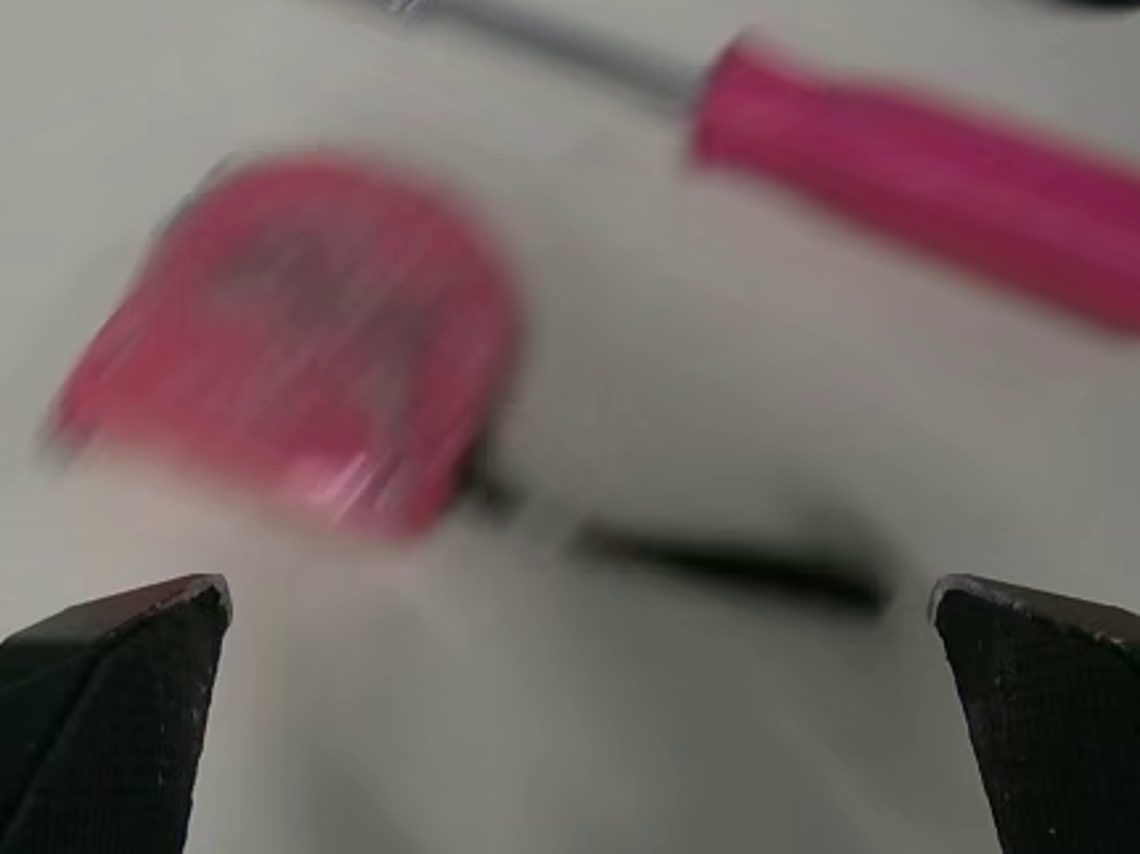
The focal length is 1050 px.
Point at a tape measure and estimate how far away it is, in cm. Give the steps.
Location: (305, 347)
Endpoints: (251, 492), (350, 157)
Size in pixels = √((350 − 251)² + (492 − 157)²) = 349 px
Real size ≈ 5.5 cm
Distance from the camera = focal length × real size ÷ size in pixels = 1050 × 5.5 ÷ 349 = 16.5 cm
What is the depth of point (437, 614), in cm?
14.9
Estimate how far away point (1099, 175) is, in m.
0.155
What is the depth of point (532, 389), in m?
0.162
